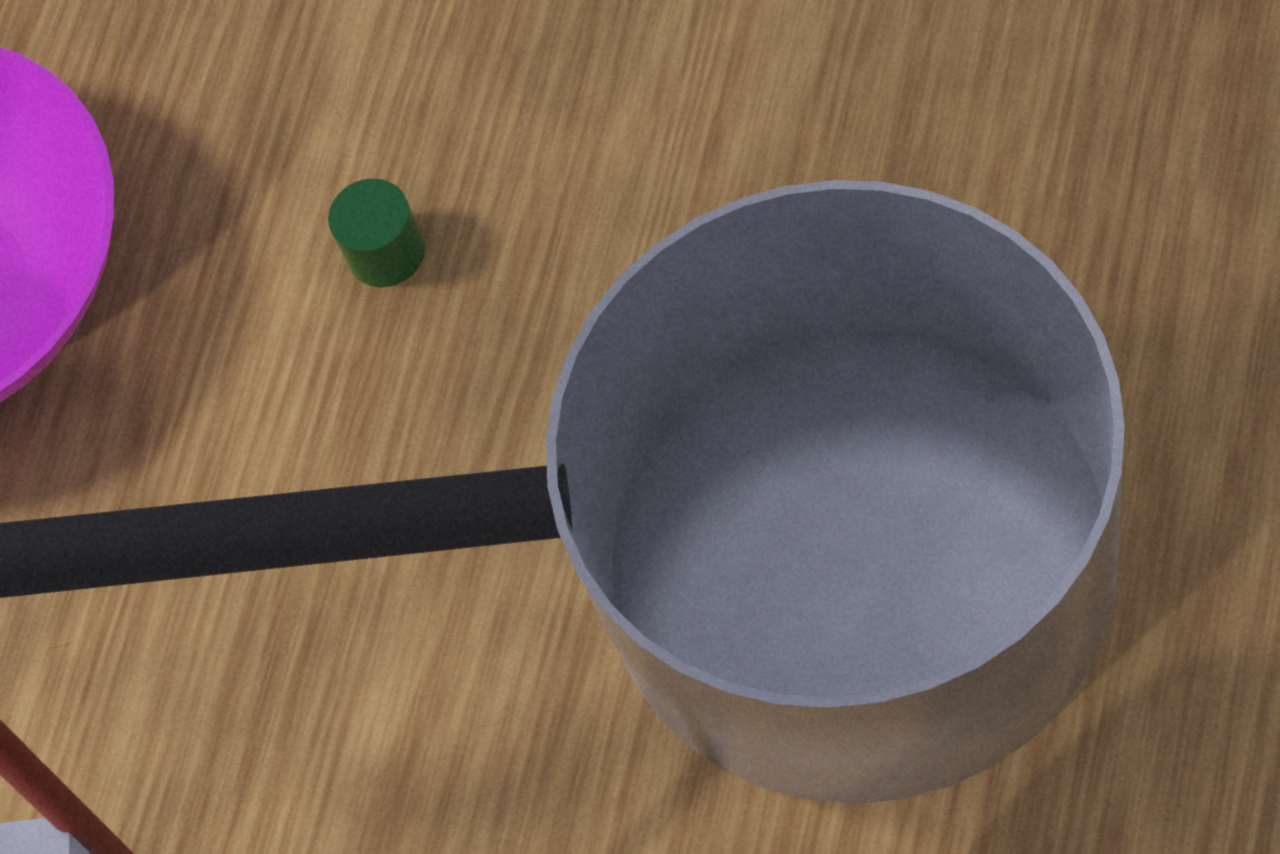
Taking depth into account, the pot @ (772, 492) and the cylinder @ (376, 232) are 6.4 inches apart.
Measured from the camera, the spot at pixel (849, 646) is 38.1 inches away.
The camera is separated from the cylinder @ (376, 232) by 40.6 inches.
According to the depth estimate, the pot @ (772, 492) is 39.2 inches from the camera.
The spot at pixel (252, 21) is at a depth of 43.6 inches.
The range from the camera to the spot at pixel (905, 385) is 39.5 inches.
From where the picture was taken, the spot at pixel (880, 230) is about 37.5 inches away.
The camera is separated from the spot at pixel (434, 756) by 38.5 inches.
